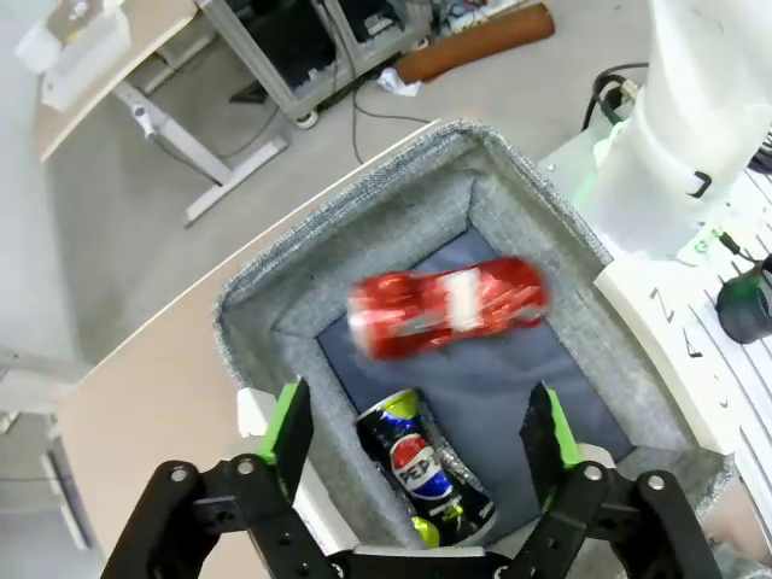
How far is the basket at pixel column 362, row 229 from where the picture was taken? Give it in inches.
12.1 inches

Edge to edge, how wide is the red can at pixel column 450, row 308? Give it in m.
0.046 metres

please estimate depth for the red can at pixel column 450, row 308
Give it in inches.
10.8 inches

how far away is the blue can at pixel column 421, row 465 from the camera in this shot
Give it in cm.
26.5 centimetres

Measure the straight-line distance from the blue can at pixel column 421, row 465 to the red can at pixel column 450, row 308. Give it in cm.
10.2 centimetres

